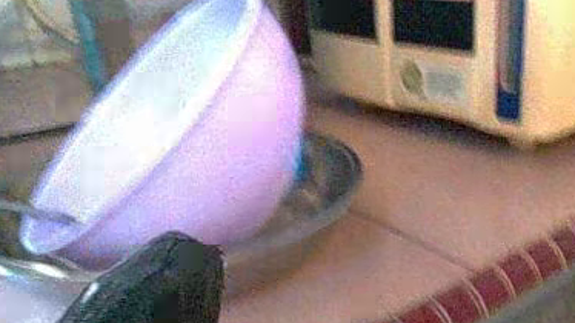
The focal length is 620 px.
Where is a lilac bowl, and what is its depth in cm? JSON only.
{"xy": [185, 146], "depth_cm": 20.2}
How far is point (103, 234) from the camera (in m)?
0.21
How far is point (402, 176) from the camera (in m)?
0.36
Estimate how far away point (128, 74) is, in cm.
31.2
